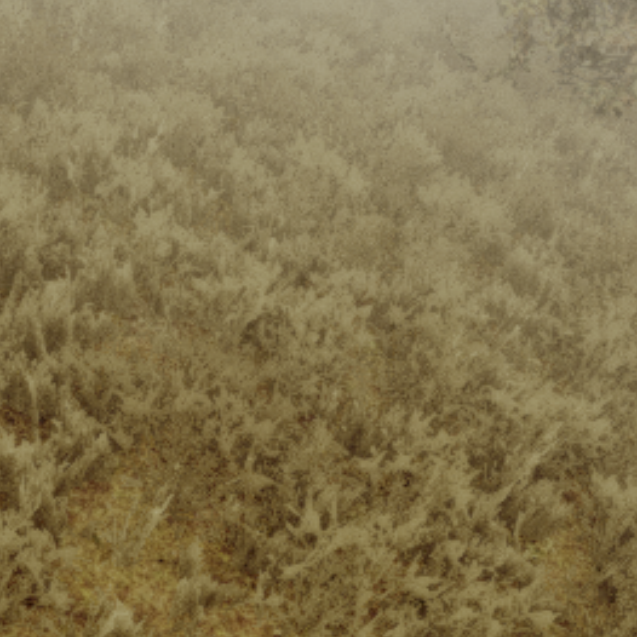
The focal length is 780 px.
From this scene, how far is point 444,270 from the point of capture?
5.11 metres

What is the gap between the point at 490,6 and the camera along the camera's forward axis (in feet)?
36.1

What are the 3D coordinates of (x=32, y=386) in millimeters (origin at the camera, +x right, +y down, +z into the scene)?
(-1288, 297, 3361)

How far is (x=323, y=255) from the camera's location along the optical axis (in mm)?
4948

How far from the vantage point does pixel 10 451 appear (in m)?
3.11

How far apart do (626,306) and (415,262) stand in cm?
130

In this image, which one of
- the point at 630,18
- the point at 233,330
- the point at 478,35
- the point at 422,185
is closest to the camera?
the point at 233,330

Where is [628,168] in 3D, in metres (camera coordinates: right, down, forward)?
(3.13, -1.57, 8.31)

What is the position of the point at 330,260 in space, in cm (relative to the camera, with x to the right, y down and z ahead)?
(5, -37, 477)

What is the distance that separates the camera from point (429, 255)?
5337 millimetres

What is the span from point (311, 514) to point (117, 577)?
88 centimetres

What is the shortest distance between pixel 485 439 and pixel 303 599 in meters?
1.33

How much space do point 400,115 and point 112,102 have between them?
2.79 m

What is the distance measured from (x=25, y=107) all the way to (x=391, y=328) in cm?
323

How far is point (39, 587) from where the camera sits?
2687mm

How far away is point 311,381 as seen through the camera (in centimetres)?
394

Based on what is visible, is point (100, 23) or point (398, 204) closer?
point (398, 204)

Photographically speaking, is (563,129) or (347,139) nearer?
(347,139)

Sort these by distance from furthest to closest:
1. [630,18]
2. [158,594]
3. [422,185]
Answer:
[630,18], [422,185], [158,594]

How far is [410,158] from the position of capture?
6.09 m

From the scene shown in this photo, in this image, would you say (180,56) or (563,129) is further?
(563,129)

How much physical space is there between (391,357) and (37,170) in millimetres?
2637

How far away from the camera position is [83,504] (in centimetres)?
338
